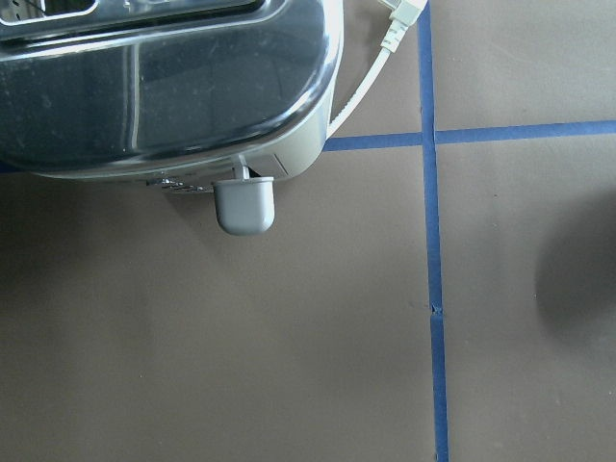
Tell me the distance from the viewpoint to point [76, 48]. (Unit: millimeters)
155 millimeters
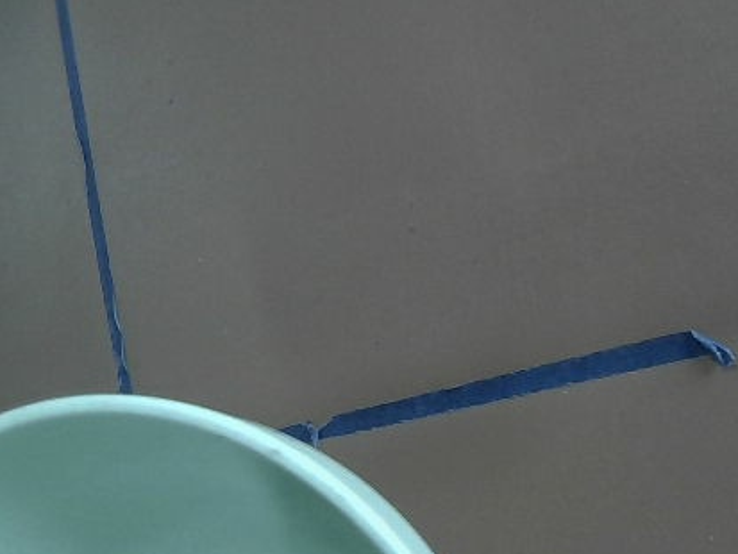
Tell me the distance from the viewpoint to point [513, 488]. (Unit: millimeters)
324 millimeters
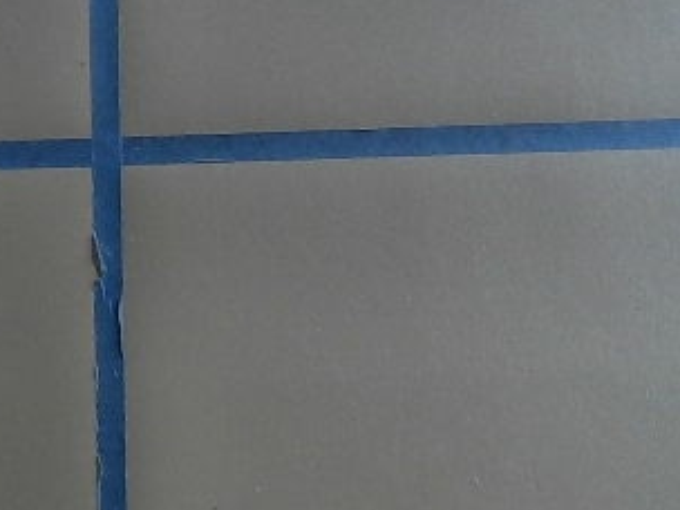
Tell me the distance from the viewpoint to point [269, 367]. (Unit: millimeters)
354 millimeters
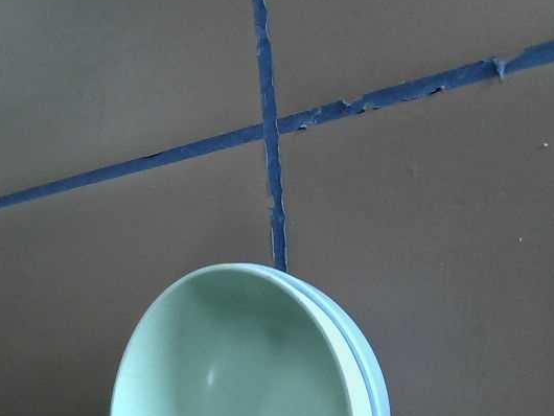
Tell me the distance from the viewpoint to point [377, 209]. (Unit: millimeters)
254 millimeters
